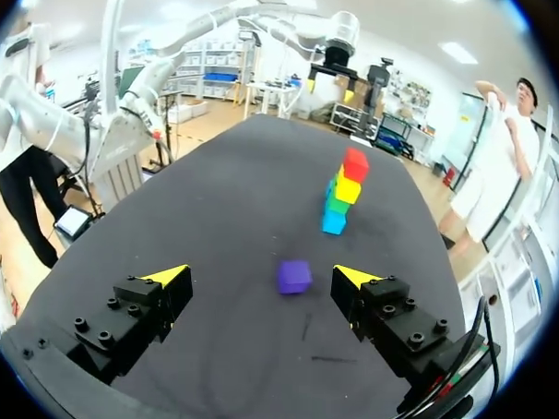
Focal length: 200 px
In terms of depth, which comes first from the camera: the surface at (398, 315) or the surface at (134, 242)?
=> surface at (398, 315)
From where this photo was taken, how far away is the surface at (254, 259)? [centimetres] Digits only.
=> 24.5
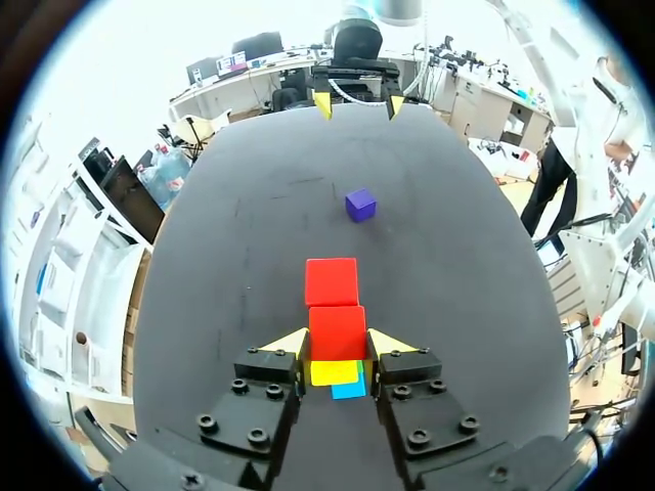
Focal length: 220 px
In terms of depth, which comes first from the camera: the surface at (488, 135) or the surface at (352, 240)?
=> surface at (352, 240)
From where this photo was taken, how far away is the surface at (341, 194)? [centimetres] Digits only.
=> 33.4
